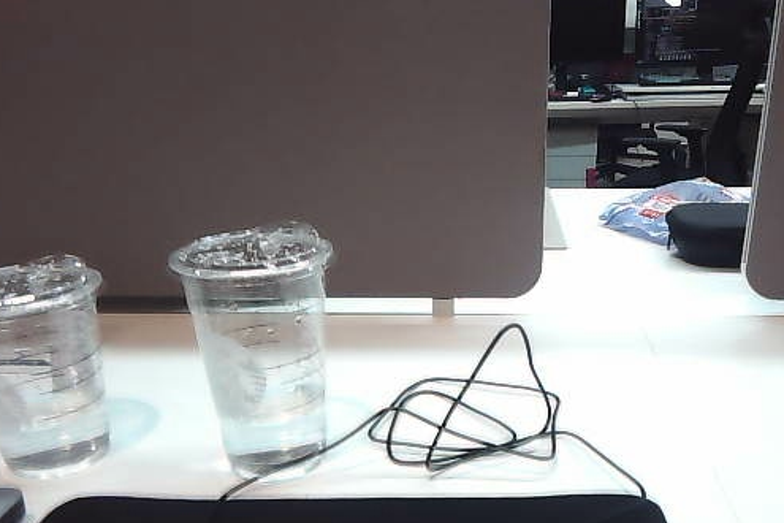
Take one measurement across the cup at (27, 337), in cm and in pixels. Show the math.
Physical size ≈ 13.9 cm
Endpoints: (24, 263), (35, 475)
Apparent size = √((35 − 24)² + (475 − 263)²) = 212 px
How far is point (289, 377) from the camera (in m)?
0.440
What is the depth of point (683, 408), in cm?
55.6
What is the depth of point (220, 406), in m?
0.453
